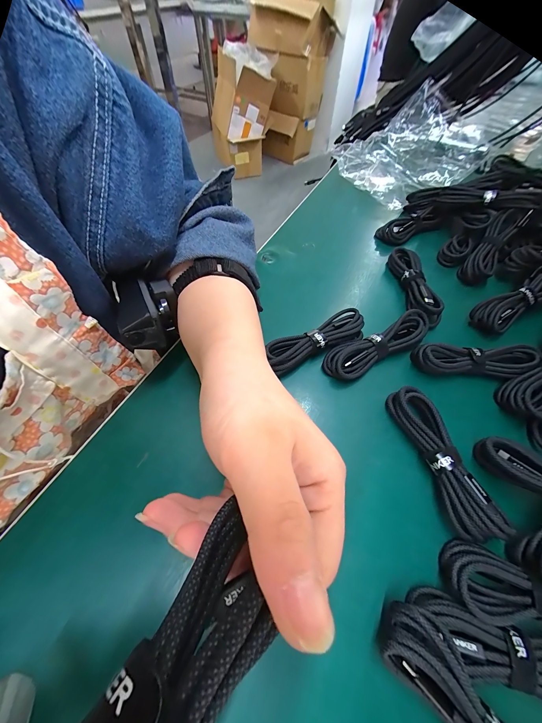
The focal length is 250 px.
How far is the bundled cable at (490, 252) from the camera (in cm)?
31.6
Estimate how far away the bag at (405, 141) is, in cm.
44.6
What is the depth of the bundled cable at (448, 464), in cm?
19.6
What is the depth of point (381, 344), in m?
0.235
